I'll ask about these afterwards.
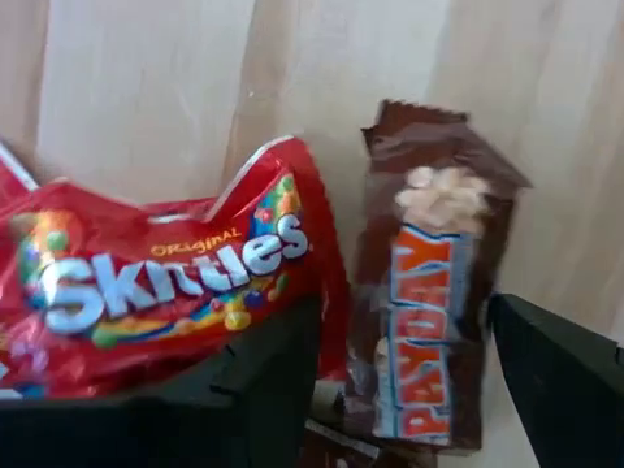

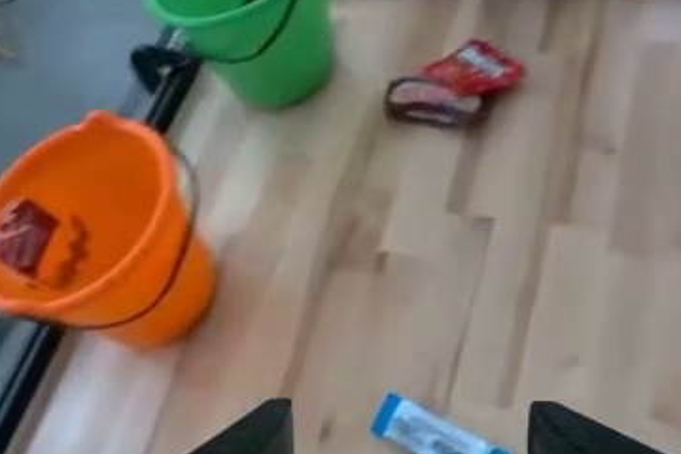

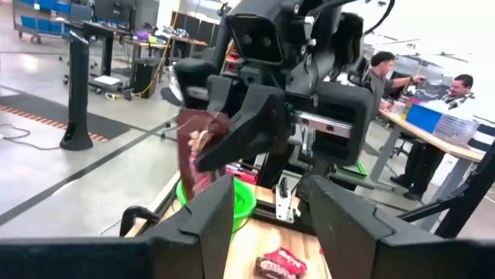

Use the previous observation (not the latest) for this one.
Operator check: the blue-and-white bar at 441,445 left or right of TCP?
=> It's right for the blue-and-white bar at 441,445.
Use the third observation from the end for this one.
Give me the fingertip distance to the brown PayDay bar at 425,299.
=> 0.6 inches away.
